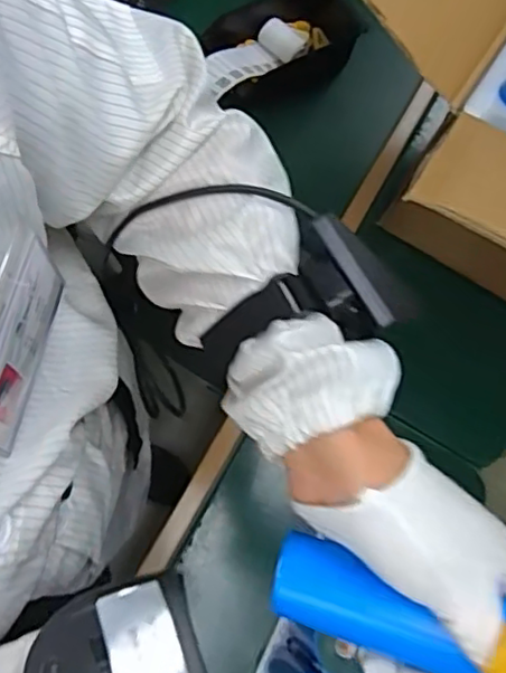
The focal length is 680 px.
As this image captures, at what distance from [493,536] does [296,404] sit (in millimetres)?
96

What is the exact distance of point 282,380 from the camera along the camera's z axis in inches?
12.77

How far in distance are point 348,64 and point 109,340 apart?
489mm

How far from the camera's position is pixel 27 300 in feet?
1.011

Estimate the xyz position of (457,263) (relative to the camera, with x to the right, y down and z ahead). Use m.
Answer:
(0.186, -0.075, 0.666)

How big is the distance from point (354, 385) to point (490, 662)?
11.6cm

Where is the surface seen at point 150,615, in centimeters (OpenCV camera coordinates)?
(-4.8, 11.9, 32.7)

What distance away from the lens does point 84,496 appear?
450 mm

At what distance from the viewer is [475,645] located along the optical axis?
0.318m

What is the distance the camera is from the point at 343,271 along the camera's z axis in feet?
1.133

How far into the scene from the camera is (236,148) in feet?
1.227

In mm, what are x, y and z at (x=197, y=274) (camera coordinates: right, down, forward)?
(-30, -35, 357)

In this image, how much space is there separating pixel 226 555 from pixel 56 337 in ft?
1.550

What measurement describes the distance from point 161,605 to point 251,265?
0.523ft

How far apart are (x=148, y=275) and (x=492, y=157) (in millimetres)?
273

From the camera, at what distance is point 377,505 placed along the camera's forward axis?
0.316 meters

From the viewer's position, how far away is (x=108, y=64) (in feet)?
1.019

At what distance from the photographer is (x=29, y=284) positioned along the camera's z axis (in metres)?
0.306
